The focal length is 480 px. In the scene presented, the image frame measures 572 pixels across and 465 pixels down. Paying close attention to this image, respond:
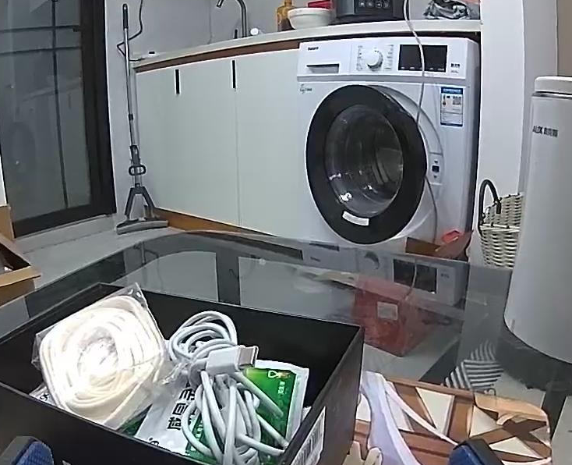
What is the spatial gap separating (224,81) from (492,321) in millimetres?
1770

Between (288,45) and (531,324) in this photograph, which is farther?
(288,45)

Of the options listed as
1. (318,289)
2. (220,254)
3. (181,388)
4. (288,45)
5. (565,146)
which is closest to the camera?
(181,388)

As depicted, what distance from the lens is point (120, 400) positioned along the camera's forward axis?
0.189 m

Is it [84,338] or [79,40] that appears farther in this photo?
[79,40]

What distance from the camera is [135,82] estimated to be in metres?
2.397

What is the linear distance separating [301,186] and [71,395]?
1622mm

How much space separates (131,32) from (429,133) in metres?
1.791

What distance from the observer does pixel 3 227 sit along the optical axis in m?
1.390

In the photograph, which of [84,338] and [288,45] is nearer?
[84,338]

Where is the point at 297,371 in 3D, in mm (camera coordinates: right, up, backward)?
(6, -70, -235)

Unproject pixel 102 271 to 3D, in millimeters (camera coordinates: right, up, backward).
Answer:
(-232, -46, -575)

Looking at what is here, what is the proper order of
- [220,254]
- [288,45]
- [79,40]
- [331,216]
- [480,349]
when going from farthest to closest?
[79,40], [288,45], [331,216], [220,254], [480,349]

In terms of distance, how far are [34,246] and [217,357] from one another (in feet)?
7.606

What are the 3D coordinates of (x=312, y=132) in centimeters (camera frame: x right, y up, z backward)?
(8.8, 33.1, -155.4)

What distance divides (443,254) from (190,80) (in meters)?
1.447

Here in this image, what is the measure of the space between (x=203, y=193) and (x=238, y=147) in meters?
0.334

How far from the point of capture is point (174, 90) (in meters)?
2.208

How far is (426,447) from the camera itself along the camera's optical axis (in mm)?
245

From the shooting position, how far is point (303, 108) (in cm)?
158.9

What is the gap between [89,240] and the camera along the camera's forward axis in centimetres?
229.0

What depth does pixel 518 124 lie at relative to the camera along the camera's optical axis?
46.29 inches

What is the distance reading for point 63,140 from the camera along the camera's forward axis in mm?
2231
